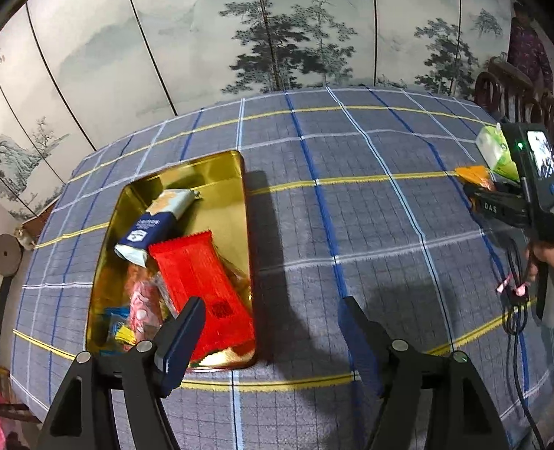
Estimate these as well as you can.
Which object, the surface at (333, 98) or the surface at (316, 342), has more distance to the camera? the surface at (333, 98)
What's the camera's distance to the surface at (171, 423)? 5.2 inches
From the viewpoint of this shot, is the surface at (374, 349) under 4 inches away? yes
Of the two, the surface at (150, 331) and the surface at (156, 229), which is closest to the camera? the surface at (150, 331)
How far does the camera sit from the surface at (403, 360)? 2.4 inches
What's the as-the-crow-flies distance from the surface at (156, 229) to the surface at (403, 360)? 9.7 inches
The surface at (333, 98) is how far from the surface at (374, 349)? 19.8 inches
